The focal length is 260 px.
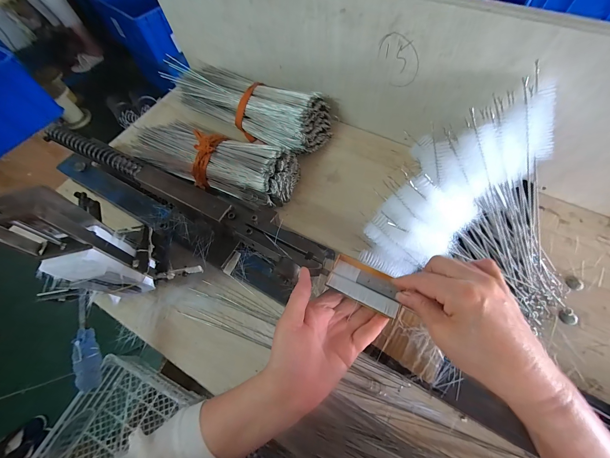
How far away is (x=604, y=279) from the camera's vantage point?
44.5 cm

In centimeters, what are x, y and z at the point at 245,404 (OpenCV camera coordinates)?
(-5.8, 17.1, 25.6)

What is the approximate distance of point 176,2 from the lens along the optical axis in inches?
23.99

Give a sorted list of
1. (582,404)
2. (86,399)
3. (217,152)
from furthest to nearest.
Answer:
(86,399) → (217,152) → (582,404)

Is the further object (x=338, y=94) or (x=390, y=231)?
(x=338, y=94)

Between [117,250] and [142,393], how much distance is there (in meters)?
0.680

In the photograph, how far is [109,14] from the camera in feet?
5.752

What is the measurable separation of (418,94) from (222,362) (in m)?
0.591

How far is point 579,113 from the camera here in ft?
1.271

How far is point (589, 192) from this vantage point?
482 millimetres

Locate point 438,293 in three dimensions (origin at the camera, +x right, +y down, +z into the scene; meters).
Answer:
(0.113, 0.054, 0.222)

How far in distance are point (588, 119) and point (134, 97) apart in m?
2.707

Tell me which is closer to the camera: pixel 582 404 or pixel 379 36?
pixel 582 404

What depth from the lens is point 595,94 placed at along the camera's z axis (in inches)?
14.13

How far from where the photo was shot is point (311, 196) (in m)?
0.559

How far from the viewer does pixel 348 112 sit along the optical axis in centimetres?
61.3

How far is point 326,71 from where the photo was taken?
54.7 centimetres

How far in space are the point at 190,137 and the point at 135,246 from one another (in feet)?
0.998

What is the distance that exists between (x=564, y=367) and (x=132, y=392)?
101.1 centimetres

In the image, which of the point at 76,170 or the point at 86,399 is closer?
the point at 76,170

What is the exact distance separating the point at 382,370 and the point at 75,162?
72.5cm

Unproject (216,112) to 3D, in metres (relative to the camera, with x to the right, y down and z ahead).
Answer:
(-0.207, -0.272, 0.613)

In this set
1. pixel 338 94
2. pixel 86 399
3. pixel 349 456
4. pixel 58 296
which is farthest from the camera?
pixel 86 399
